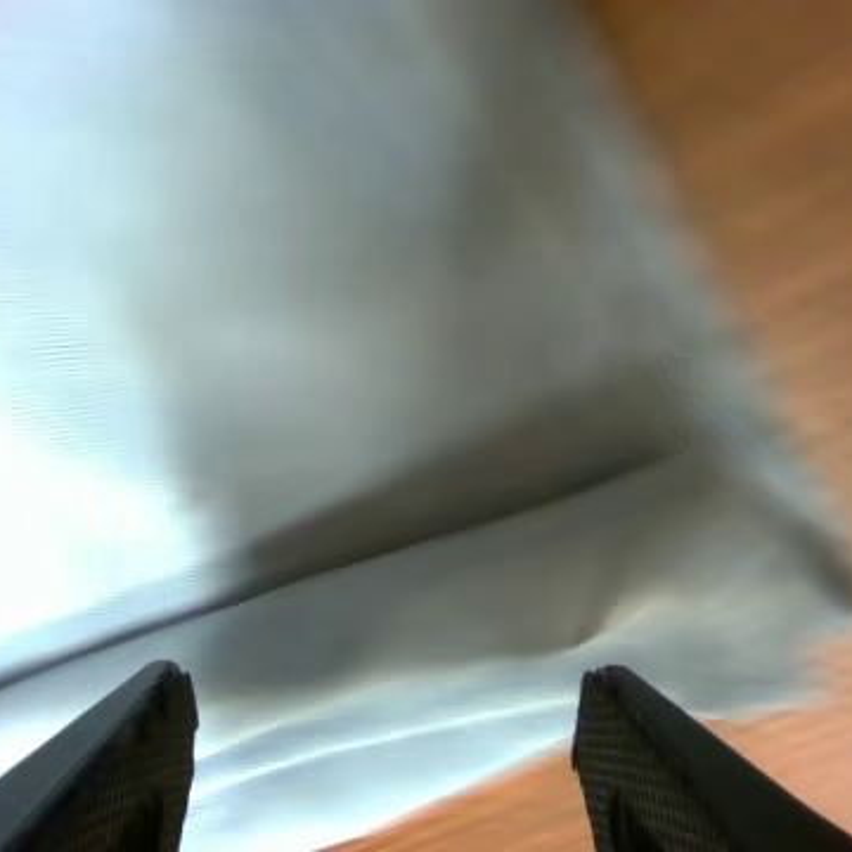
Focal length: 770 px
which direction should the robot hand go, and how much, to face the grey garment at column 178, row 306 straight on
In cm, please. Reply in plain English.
Before approaching the grey garment at column 178, row 306, the arm must first move 2.8 cm to the left and 4.2 cm up.

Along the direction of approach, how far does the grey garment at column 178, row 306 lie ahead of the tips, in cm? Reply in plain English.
The gripper's remaining advance to be level with the grey garment at column 178, row 306 is 3.1 cm.

